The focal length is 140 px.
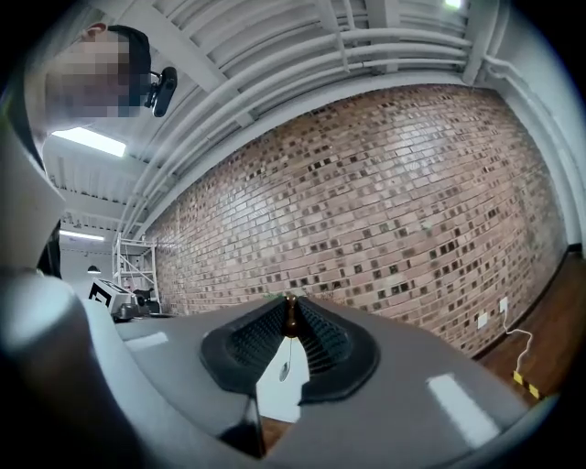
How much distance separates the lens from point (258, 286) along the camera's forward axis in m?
0.934

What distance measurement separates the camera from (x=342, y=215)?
2.621 feet

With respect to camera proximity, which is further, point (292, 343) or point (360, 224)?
point (360, 224)

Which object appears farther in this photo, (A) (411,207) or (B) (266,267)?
(B) (266,267)

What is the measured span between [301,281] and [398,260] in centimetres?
58.3

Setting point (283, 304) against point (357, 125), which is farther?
point (357, 125)

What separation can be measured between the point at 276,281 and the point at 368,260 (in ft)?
1.930

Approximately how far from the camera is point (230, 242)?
108.0 cm

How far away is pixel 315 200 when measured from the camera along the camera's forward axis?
2.865ft

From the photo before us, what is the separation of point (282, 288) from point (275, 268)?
13.7 cm

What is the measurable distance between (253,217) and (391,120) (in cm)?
129.8

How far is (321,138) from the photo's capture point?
0.916 m

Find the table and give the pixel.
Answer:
[280,389]

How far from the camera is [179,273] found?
1339 millimetres

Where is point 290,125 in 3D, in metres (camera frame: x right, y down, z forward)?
(-0.030, -0.938, 1.041)

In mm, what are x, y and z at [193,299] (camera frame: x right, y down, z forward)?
(-1064, 717, 1188)

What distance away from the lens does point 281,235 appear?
3.031 feet

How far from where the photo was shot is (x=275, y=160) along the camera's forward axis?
40.72 inches
